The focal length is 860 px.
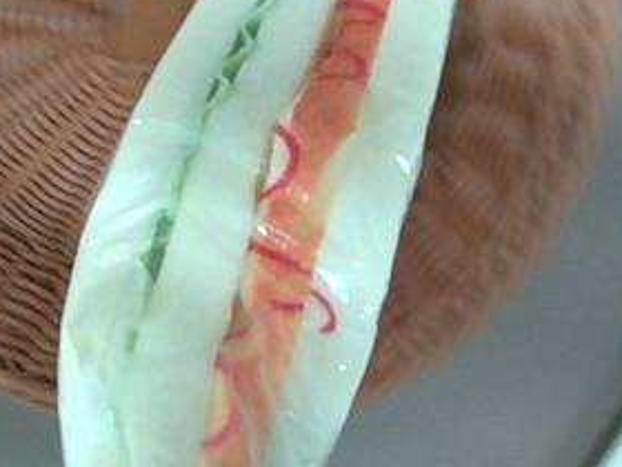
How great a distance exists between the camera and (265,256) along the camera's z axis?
5.41 inches

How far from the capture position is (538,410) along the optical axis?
367mm

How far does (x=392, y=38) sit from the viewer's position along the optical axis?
0.527 ft

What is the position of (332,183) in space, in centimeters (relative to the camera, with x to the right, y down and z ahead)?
(0.3, -0.8, 14.4)

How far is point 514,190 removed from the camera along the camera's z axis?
274mm

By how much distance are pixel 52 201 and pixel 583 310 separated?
0.703 feet

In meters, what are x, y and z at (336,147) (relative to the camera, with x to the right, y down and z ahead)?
(0.004, -0.015, 0.146)

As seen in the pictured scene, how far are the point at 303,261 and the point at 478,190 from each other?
0.16 metres

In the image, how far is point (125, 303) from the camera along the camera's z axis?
13.3 cm

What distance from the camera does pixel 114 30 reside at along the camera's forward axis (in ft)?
1.01

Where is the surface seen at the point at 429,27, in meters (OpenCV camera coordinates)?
(0.022, -0.039, 0.163)

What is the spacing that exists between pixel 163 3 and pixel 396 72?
169 mm

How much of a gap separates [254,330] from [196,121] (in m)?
0.04

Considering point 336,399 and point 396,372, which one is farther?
point 396,372

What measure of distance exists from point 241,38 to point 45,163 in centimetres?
19.3

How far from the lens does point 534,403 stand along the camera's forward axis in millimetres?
366

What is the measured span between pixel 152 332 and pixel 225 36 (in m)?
0.06

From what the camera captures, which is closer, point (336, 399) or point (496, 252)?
point (336, 399)

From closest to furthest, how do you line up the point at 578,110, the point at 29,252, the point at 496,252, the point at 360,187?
the point at 360,187 < the point at 578,110 < the point at 496,252 < the point at 29,252

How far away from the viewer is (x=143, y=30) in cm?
30.6

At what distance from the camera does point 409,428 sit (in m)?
0.38

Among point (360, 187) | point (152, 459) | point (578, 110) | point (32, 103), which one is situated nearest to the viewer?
point (152, 459)

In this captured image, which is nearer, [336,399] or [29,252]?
[336,399]
